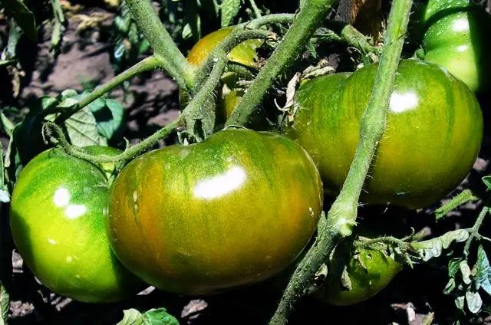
**Question:** Do you think pixel [454, 57] or pixel [275, 176] is closer to the camera? Answer in JSON.
**Answer:** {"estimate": "pixel [275, 176]"}

**Question:** Next, the distance between pixel [111, 205] and pixel [275, 176]. (Unit: millimeters) Answer in JSON.
**Answer:** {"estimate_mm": 75}

**Question:** Tell me the distance from the viewpoint to the green leaf located at [439, 244]. (Unit: millimeters) Answer in JSON.
**Answer:** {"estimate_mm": 495}

**Question:** What is the direct line distance between the green leaf located at [439, 244] and the green tomato located at [215, 211], in millimeters? Answer in JSON.
**Answer:** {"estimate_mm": 124}

**Question:** What's the camera's distance to pixel [33, 241], in millimeters? Answer in JSON.
**Answer:** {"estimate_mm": 491}

**Question:** From the camera, how far is pixel [111, 205], in millimeters? Answer in JSON.
**Answer:** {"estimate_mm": 456}

